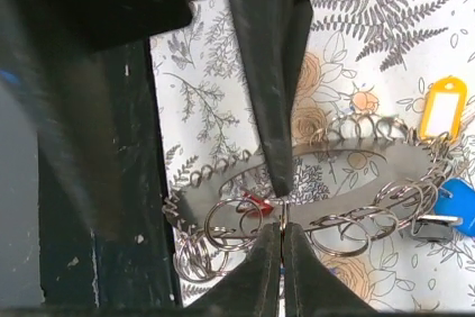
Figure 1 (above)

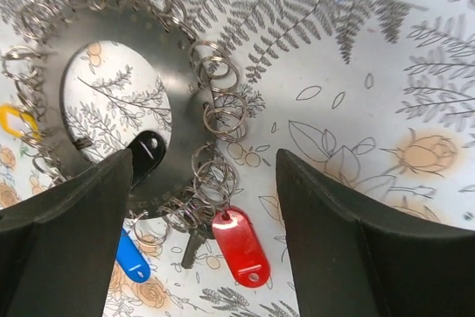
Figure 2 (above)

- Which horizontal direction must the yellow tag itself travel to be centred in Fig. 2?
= right
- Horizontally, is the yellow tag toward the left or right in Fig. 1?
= right
